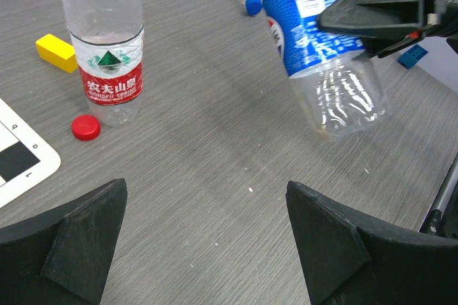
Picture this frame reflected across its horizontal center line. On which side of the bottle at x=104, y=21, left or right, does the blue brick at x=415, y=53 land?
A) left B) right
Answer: B
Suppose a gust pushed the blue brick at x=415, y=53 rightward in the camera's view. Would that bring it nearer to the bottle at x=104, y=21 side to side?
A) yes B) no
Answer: B
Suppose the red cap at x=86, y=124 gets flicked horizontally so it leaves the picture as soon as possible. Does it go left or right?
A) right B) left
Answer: B
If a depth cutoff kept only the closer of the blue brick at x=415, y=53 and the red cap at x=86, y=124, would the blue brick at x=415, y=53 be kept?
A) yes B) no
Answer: B
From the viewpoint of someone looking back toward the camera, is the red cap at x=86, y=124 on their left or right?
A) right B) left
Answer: A
